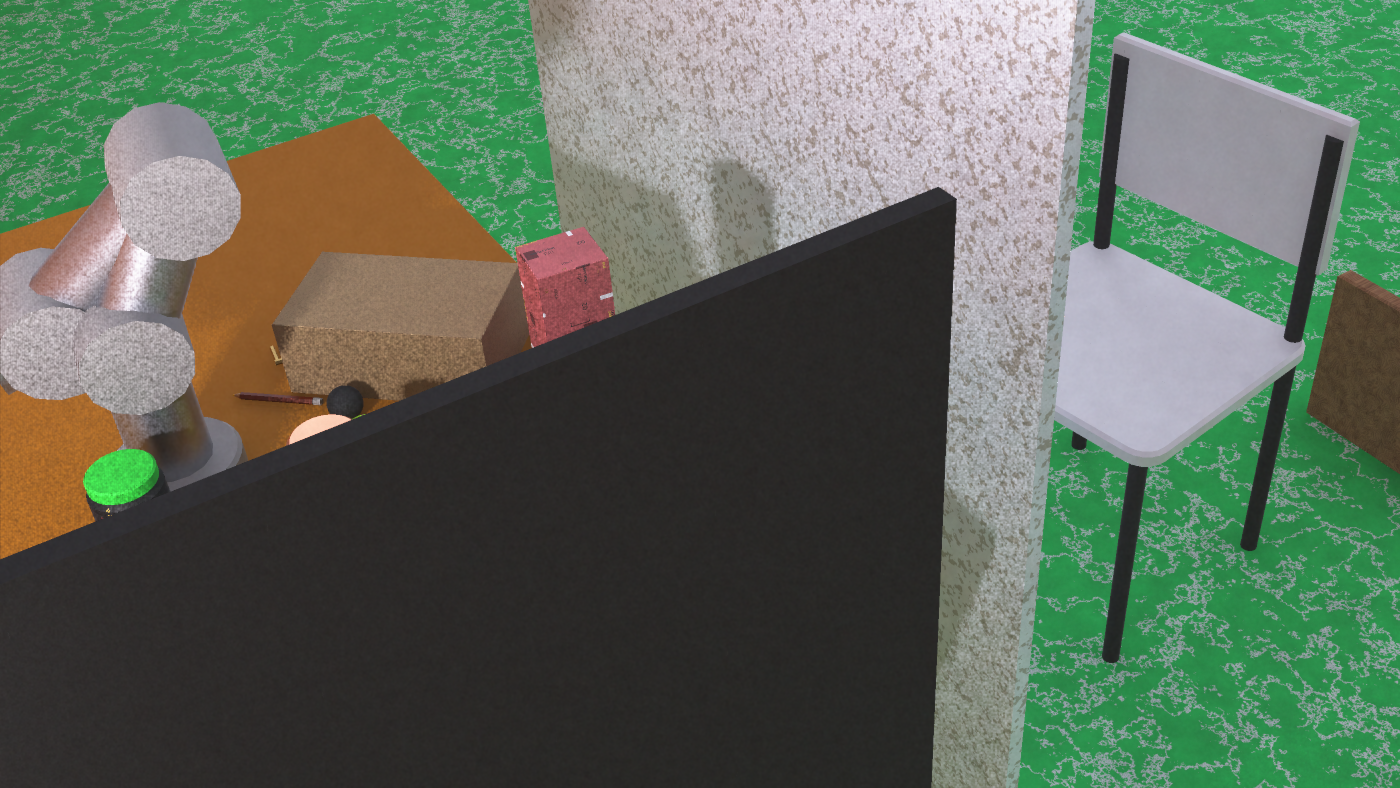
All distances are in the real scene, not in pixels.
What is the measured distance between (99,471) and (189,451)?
0.432 feet

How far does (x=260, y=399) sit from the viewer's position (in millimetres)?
1754

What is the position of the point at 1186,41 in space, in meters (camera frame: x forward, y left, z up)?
(4.259, -1.333, 0.966)

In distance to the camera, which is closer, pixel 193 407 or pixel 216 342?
pixel 193 407

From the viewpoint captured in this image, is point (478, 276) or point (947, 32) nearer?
point (947, 32)

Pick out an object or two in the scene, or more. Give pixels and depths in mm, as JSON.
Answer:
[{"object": "box", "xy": [398, 323], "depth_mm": 1693}]

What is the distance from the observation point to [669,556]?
1.100 meters

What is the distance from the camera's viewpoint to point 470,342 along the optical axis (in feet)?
5.466

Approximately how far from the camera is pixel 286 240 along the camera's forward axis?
79.64 inches

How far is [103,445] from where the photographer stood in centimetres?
171.5

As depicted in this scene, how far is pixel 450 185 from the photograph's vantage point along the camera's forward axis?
3917 millimetres

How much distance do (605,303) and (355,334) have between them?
0.935ft

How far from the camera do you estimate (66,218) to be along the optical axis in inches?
82.83

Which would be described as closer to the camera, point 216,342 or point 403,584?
point 403,584

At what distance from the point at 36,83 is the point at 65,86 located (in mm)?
101

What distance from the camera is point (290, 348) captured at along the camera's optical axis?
172.4 cm

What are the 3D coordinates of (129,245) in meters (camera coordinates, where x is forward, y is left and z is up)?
(1.454, 0.534, 0.139)

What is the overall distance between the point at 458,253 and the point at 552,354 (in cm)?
105.0
